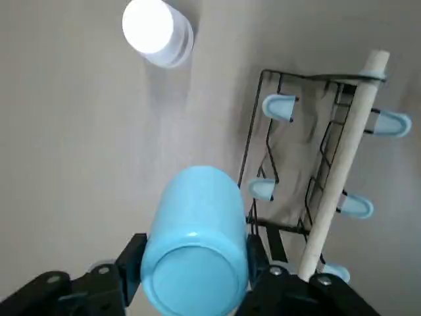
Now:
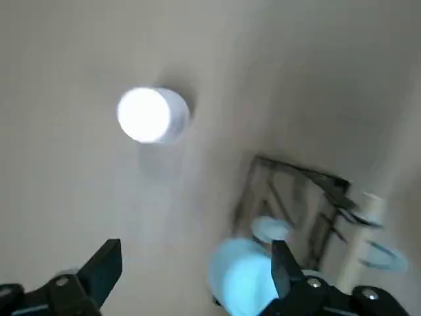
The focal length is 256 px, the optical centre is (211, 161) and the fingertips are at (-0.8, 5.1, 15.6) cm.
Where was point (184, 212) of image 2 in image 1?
[194, 132]
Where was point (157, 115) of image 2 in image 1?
[161, 22]
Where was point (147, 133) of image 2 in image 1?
[152, 44]
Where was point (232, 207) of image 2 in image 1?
[241, 123]
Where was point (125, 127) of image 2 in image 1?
[131, 38]
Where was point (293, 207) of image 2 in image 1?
[303, 120]
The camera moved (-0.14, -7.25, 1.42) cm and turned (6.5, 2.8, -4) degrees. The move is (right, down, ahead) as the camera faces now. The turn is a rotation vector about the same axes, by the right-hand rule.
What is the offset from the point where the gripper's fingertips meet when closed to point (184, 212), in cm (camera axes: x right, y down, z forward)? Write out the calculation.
Match in image 1: (194, 132)
Lens distortion: small
With the camera's turn undone = (194, 132) rotated by (-6.5, -2.8, 4) degrees = (183, 160)
Disparity in y = 160 - 212 = -52 px
Pixels from centre = 160 - 161 = -1 px
Depth = (focal length * move down - pixels from centre * move ahead) / disparity = (256 * (-7.25) - (-1) * 1.42) / (-52) = (-1856 - (-1.42)) / (-52) = -1854.58 / (-52) = 35.7 cm
Right of the camera = (x - centre x) * depth / focal length = (184 - 211) * 35.7 / 256 = -3.8 cm
Down from the camera = (y - centre y) * depth / focal length = (212 - 161) * 35.7 / 256 = 7.1 cm
Offset = (right, down, depth) - fingertips = (-3.8, 7.1, 35.7) - (-0.8, 5.1, 15.6) = (-3.0, 2.0, 20.1) cm
Between the fingers? no
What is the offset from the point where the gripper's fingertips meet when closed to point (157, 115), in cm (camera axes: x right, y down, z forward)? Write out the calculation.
Match in image 1: (161, 22)
Lens distortion: small
With the camera's turn undone = (161, 22) rotated by (-6.5, -2.8, 4) degrees = (159, 53)
Disparity in y = 53 - 115 = -62 px
Pixels from centre = 53 - 161 = -108 px
Depth = (focal length * move down - pixels from centre * move ahead) / disparity = (256 * (-7.25) - (-108) * 1.42) / (-62) = (-1856 - (-153.36)) / (-62) = -1702.64 / (-62) = 27.5 cm
Right of the camera = (x - centre x) * depth / focal length = (157 - 211) * 27.5 / 256 = -5.8 cm
Down from the camera = (y - centre y) * depth / focal length = (115 - 161) * 27.5 / 256 = -4.9 cm
Offset = (right, down, depth) - fingertips = (-5.8, -4.9, 27.5) - (-0.8, 5.1, 15.6) = (-5.0, -10.0, 11.9) cm
Between the fingers? no
